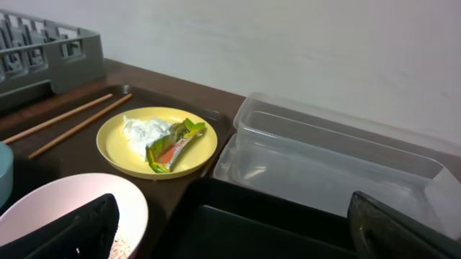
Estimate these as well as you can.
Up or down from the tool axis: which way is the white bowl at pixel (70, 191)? Down
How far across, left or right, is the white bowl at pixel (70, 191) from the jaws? Left: 16.6 centimeters
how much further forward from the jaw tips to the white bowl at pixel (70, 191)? 12.1 centimeters
